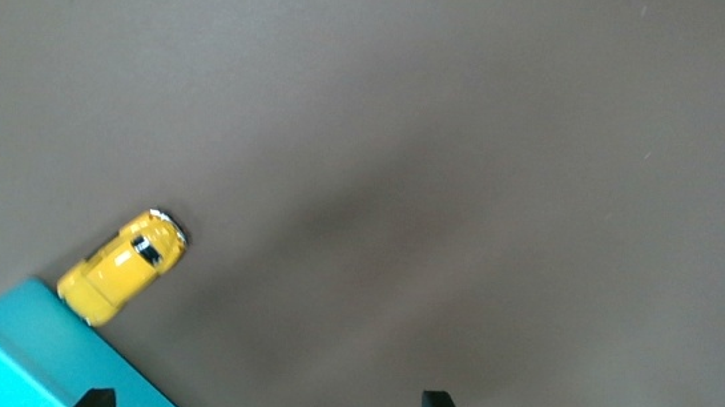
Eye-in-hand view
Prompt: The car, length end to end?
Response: ~108 mm

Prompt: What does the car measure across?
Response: ~43 mm

